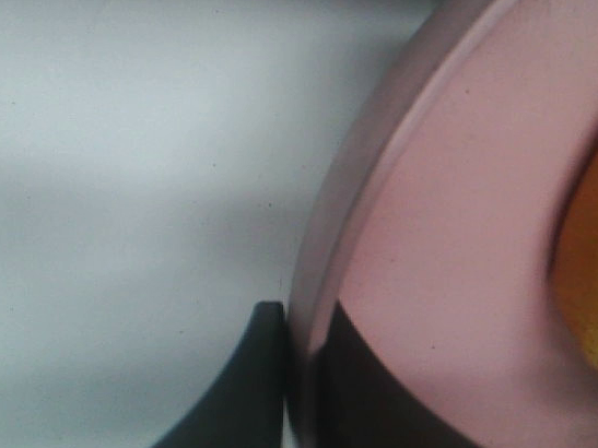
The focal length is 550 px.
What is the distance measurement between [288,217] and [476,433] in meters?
0.11

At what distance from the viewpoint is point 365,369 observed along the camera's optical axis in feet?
0.29

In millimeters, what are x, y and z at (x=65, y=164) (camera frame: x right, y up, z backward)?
(-77, 20, -179)

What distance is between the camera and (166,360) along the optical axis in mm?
212

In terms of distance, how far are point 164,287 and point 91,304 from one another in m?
0.03

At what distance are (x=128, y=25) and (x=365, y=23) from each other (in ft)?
0.33

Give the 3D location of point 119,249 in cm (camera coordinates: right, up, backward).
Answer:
(-6.4, -0.9, -19.5)

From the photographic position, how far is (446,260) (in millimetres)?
132

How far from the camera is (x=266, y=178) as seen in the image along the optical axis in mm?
221

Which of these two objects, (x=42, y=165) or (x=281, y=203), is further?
(x=281, y=203)

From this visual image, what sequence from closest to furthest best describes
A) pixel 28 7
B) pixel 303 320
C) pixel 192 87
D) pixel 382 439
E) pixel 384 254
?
pixel 382 439
pixel 303 320
pixel 384 254
pixel 28 7
pixel 192 87

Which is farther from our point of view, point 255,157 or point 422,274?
point 255,157

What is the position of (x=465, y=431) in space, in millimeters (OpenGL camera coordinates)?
(44, -54, -149)

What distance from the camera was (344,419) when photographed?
7.5cm

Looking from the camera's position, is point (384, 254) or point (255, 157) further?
point (255, 157)

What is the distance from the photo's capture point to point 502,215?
135mm

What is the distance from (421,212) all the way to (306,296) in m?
0.04

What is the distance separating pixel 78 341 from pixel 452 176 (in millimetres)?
142

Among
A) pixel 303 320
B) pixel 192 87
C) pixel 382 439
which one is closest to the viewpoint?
pixel 382 439

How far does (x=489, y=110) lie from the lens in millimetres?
118

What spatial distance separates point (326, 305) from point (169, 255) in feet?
0.41

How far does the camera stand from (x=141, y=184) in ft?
0.64

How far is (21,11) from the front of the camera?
162 millimetres
